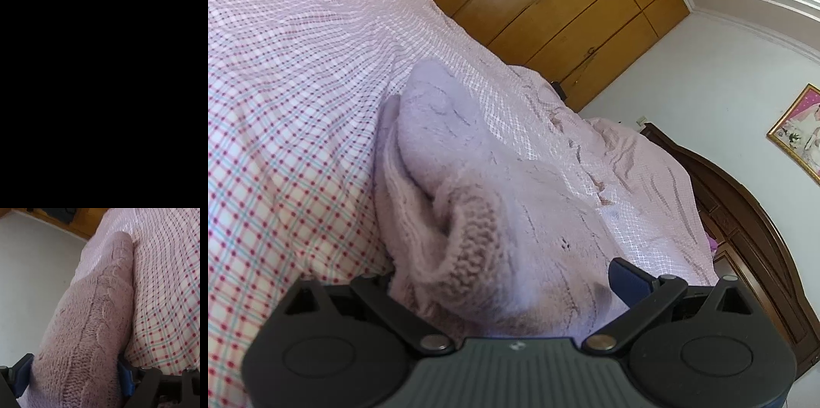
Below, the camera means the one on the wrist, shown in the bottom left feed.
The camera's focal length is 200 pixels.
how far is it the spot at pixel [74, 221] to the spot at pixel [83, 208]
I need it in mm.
332 millimetres.
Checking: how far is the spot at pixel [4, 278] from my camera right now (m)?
2.670 metres.
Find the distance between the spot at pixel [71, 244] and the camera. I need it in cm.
386.2 centimetres.
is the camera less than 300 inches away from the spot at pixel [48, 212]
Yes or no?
Yes.
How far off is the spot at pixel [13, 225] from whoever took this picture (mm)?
3622 millimetres.
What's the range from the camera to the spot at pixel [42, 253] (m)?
3.409 metres.
